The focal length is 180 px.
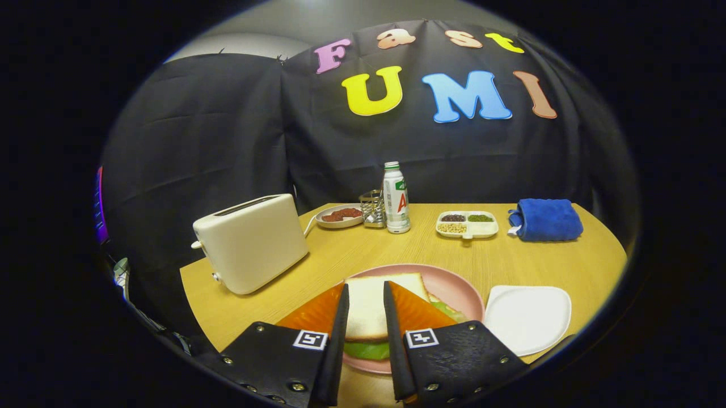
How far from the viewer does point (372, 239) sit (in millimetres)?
450

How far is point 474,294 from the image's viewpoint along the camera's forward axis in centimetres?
17.2

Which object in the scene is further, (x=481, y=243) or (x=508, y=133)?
(x=508, y=133)

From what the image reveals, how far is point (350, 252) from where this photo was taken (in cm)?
39.9

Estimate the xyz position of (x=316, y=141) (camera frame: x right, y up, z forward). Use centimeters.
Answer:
(-26.9, 38.9, 87.1)

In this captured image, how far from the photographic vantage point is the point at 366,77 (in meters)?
0.669

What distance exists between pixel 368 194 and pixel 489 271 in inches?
15.77

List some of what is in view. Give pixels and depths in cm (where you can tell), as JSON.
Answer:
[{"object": "round pink plate", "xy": [454, 285], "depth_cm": 21.4}, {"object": "cream toaster", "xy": [252, 241], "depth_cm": 26.7}, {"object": "square white bread slice", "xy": [371, 309]}]

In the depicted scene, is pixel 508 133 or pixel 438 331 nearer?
pixel 438 331

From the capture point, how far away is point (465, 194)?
0.663 m

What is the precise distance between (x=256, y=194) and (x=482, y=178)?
106.7 cm

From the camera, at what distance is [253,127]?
2.475ft

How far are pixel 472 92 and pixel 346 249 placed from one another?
2.663ft

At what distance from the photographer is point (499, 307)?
14.3cm

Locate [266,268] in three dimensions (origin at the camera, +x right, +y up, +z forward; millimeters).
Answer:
(-194, -137, 290)

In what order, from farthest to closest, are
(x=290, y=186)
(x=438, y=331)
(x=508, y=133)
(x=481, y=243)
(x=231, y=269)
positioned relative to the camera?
(x=290, y=186) → (x=508, y=133) → (x=481, y=243) → (x=231, y=269) → (x=438, y=331)

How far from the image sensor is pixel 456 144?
0.620m

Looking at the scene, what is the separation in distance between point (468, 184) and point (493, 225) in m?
0.335
